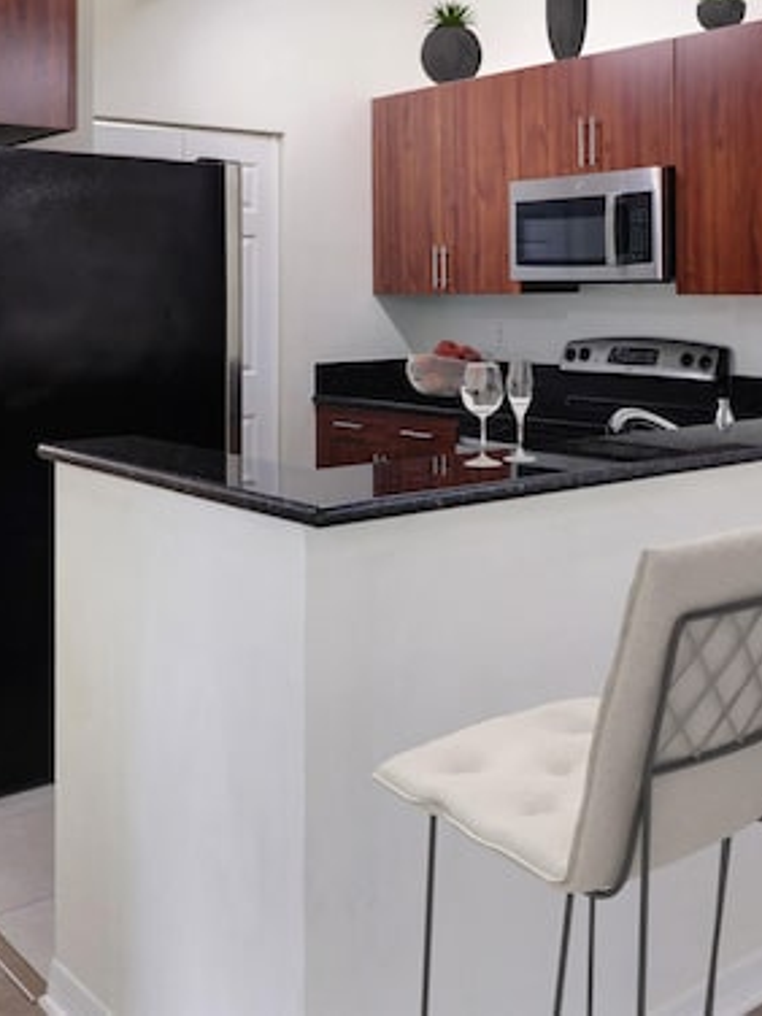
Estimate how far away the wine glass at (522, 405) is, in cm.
241.8
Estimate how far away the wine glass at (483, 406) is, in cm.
230.0
